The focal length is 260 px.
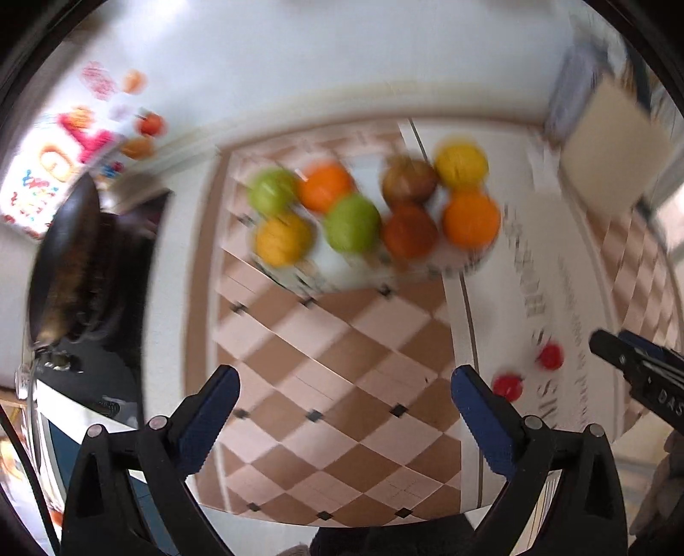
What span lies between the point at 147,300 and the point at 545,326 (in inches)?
20.82

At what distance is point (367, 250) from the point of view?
9.73 inches

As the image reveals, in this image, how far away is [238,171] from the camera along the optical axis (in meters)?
0.360

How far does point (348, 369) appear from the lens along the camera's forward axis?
25.0 cm

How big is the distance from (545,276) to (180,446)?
1.156 feet

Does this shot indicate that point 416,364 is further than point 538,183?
No

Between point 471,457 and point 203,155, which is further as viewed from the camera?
point 203,155

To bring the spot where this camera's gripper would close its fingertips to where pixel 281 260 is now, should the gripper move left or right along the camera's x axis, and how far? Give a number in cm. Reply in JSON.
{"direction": "left", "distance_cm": 6.0}

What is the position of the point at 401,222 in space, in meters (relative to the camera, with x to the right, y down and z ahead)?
(0.052, -0.061, 0.226)

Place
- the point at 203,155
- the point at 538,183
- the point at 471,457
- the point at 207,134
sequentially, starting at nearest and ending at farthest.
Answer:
the point at 471,457 < the point at 538,183 < the point at 207,134 < the point at 203,155

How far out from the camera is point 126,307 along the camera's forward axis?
1.025ft

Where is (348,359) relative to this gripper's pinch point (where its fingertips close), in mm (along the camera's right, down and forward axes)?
(5, 34, 123)

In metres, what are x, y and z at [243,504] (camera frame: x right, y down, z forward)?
(-0.117, 0.250, 0.212)

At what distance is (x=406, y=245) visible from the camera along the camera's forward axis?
22.7 cm

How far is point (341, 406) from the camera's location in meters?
0.239

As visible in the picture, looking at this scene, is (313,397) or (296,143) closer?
(313,397)

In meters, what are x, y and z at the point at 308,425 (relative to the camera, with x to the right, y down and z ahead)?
(-0.036, 0.136, 0.237)

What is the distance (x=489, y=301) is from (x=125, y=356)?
19.56 inches

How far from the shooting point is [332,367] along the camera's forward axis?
0.830 ft

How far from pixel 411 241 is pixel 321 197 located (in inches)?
4.08

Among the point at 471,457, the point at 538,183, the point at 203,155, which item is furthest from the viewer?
the point at 203,155

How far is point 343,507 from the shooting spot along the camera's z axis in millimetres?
203

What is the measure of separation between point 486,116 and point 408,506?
578mm

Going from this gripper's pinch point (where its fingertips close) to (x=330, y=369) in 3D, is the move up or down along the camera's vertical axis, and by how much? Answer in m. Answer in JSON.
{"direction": "down", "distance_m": 0.044}

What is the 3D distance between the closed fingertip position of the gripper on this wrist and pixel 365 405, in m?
0.133

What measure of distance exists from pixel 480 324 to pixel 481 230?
95 mm

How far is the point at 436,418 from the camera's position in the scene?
22.2 cm
